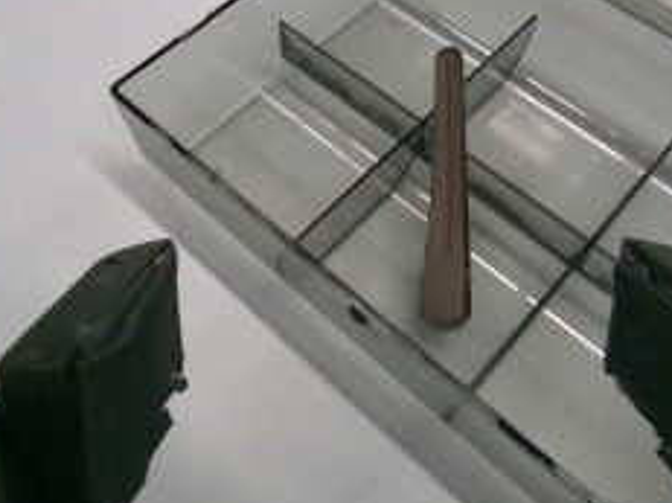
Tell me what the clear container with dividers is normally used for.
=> It is normally used for storing and sorting small items in separate sections.
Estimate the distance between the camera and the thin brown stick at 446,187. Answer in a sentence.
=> The thin brown stick at 446,187 sits about 18.0 cm away.
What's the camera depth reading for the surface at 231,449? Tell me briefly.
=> Roughly 17.2 cm.
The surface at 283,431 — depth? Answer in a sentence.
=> Its depth is about 17.4 cm.
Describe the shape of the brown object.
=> It is long and thin with rounded ends, and it widens slightly toward the end nearest the camera.
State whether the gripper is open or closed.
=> The gripper is open, with its two dark jaws spread apart.
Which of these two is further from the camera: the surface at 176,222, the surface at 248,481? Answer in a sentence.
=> The surface at 176,222 is the more distant one.
